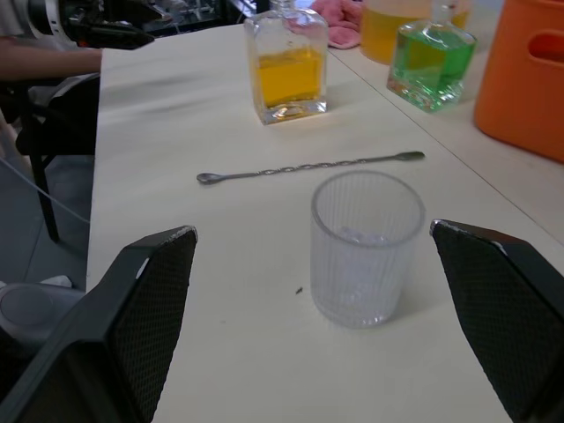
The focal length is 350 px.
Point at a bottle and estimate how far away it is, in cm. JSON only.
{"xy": [286, 35], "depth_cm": 40.0}
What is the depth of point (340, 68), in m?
0.563
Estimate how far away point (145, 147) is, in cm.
42.2
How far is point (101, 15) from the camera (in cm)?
43.6
